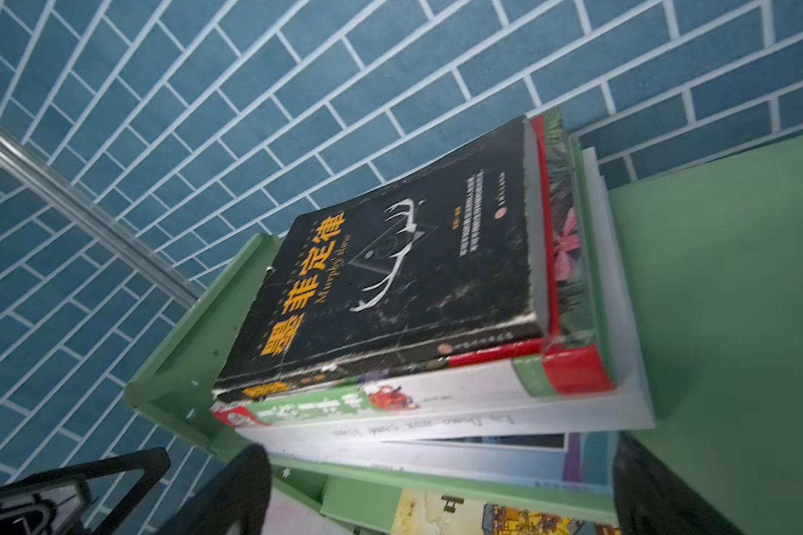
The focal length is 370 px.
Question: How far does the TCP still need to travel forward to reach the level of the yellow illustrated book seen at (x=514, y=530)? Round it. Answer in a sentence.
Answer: Along where the gripper points, the separation between its tips and the yellow illustrated book seen at (x=514, y=530) is 10 cm.

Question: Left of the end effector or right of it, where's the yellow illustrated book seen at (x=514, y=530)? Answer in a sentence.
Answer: Relative to my fingers, the yellow illustrated book seen at (x=514, y=530) is on my right.

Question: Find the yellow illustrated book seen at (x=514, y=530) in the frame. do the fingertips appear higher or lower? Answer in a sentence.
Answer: In the frame, the fingertips appear higher than the yellow illustrated book seen at (x=514, y=530).

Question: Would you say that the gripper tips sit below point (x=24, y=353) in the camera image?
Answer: Yes.

